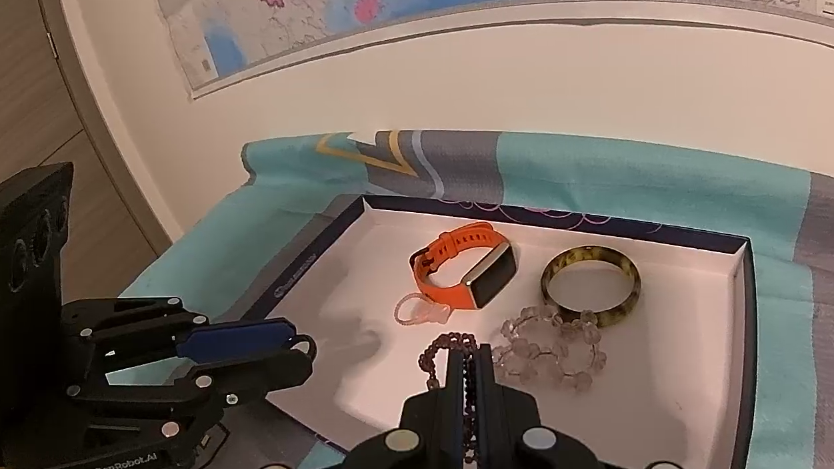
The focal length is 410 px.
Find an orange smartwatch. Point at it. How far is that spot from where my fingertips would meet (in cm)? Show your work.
Where the fingertips would meet: at (468, 372), depth ≈ 12.9 cm
Orange smartwatch: at (493, 272), depth ≈ 24.8 cm
Ahead = object depth - fingertip depth = 24.8 - 12.9 = 11.9 cm
Right of the fingertips ≈ 1.6 cm
Down from the fingertips ≈ -2.9 cm
Straight-line distance = √(ahead² + right² + down²) = √(11.9² + 1.6² + (-2.9)²) = 12.4 cm
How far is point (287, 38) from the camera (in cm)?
39.2
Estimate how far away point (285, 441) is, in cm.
20.8
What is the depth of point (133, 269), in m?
1.086
